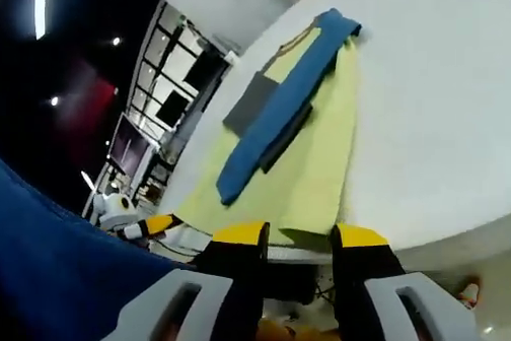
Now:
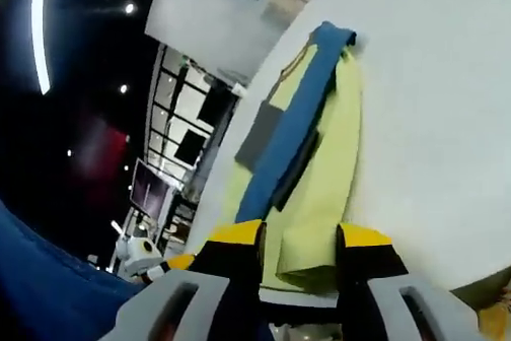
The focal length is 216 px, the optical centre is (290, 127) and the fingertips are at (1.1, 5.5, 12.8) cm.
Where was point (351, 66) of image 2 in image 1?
[352, 54]
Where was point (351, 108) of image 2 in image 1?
[349, 91]
